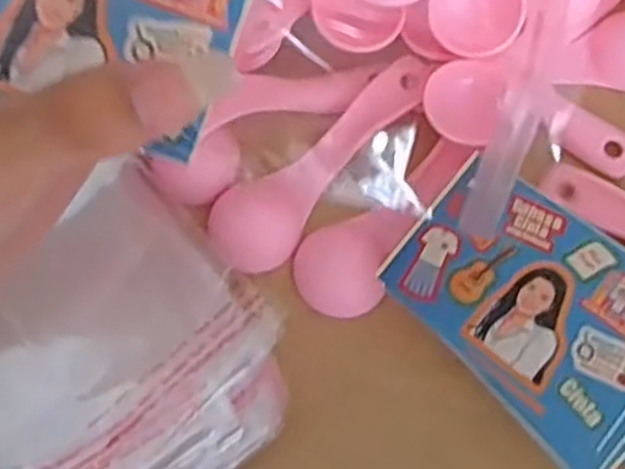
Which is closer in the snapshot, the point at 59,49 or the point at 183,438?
the point at 59,49

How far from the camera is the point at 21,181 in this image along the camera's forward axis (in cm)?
18.0

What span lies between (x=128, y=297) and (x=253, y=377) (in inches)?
3.43

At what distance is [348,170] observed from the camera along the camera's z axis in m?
0.314

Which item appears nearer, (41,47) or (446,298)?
(41,47)

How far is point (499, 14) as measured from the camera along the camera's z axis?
0.295 metres

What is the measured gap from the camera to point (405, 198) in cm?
31.2

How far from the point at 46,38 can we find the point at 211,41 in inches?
1.60

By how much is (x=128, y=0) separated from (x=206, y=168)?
12.5 cm

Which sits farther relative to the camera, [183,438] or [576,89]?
[576,89]

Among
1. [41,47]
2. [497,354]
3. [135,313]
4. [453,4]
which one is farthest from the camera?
[135,313]

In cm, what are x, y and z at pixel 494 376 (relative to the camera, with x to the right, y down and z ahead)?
(6.0, 4.7, 26.6)

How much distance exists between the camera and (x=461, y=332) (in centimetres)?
27.1

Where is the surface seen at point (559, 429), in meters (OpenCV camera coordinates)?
(0.080, 0.062, 0.260)

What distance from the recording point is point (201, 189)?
1.027 ft

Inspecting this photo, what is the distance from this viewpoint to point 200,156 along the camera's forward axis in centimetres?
31.1

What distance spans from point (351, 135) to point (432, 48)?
4.7 cm

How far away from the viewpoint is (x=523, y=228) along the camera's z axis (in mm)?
276

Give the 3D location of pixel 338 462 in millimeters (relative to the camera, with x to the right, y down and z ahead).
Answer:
(10, 83, 299)

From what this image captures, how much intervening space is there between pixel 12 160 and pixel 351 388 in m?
0.169

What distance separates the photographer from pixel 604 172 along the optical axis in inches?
12.19

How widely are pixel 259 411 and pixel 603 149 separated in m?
0.168

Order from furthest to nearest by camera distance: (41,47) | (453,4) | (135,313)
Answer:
(135,313), (453,4), (41,47)
